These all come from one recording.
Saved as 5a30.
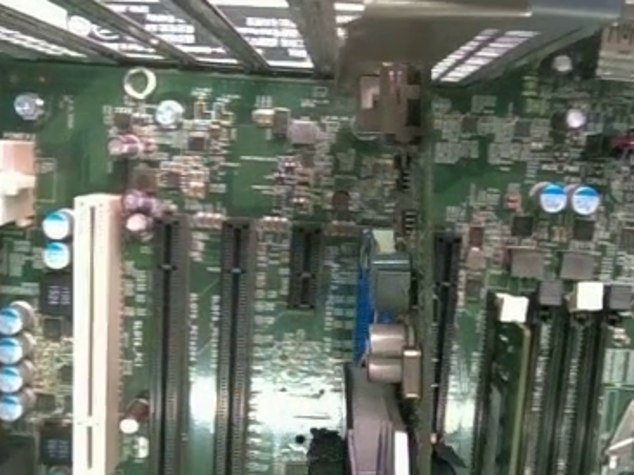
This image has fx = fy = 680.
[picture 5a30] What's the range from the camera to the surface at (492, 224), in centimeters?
20.6cm
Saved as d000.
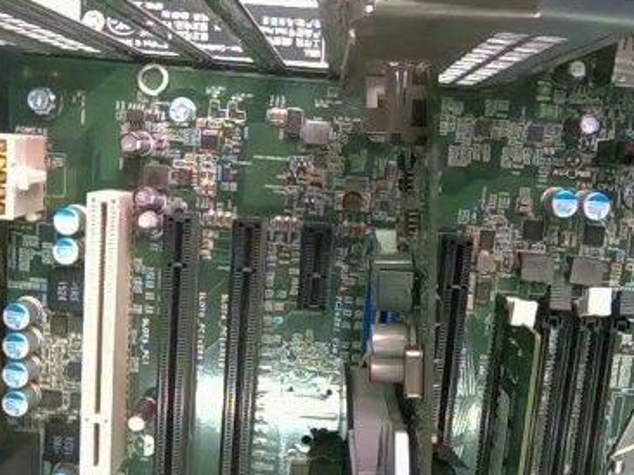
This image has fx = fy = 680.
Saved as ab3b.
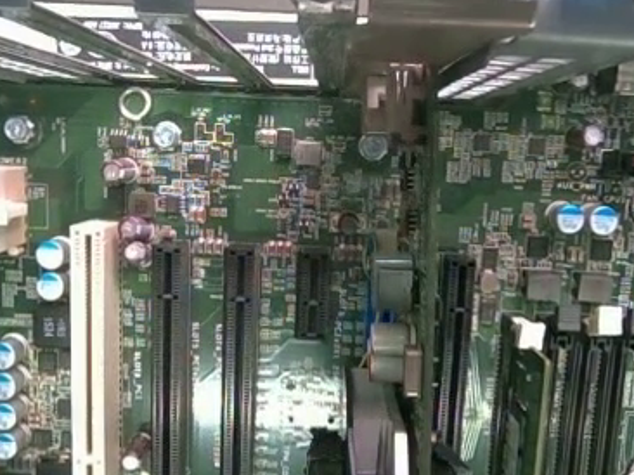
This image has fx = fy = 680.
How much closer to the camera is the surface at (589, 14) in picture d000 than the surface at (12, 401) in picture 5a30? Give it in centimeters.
11.8cm
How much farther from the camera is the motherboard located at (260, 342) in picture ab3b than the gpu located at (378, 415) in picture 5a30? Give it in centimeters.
6.5cm
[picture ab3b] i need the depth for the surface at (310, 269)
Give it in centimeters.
19.5cm
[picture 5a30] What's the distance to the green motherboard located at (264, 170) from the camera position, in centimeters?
20.7cm
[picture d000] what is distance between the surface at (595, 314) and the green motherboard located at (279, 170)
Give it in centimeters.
10.1cm
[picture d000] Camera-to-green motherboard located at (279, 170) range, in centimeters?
20.7cm
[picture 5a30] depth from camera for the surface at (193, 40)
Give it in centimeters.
15.7cm
